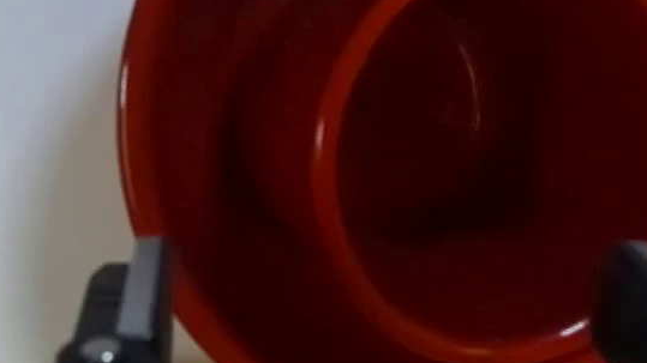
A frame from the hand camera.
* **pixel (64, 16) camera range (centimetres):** 23
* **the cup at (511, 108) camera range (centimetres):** 25
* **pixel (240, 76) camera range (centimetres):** 24
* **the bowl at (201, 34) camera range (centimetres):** 22
